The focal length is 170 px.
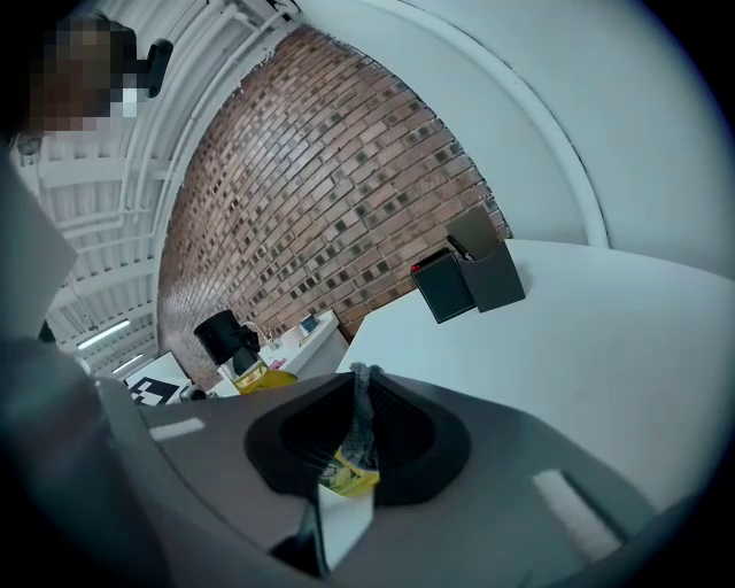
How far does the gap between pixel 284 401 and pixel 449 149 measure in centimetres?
77.7

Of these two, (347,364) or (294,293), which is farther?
(294,293)

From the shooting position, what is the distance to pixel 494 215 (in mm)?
520

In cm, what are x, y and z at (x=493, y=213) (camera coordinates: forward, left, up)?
(51.9, -47.0, 27.4)

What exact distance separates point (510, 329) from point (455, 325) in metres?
0.099

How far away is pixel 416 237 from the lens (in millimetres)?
629

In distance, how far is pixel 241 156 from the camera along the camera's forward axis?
712 millimetres

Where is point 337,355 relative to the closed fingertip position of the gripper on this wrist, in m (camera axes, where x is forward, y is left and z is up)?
(0.632, 0.115, -0.248)

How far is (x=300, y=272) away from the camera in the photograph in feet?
2.697

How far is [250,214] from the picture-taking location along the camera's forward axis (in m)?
0.801

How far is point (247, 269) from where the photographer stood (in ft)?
3.017

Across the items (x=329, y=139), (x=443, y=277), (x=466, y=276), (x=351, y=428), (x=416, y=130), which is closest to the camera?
(x=351, y=428)

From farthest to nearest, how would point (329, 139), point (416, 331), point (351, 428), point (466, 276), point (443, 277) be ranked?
point (329, 139), point (416, 331), point (443, 277), point (466, 276), point (351, 428)

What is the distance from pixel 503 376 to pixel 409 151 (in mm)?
717

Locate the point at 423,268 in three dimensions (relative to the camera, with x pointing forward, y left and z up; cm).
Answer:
(29.9, -10.5, 3.5)

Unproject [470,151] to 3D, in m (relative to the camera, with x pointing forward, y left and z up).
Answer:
(0.448, -0.363, 0.470)

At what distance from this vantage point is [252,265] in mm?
900

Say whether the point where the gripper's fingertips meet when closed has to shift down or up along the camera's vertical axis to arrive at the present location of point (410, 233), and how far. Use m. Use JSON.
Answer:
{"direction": "up", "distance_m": 0.259}

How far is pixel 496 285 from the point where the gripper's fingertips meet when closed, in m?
0.260

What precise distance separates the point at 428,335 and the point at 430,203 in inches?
19.55

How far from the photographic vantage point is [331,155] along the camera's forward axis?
611 millimetres

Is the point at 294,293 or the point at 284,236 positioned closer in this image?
the point at 284,236

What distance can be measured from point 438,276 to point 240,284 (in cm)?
115.0

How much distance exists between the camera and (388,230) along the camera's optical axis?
0.650 meters

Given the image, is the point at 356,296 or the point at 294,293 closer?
the point at 356,296

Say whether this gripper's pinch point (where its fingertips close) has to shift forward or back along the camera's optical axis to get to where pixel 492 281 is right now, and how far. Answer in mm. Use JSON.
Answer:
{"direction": "forward", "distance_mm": 133}

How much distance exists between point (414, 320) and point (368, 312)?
40.0cm
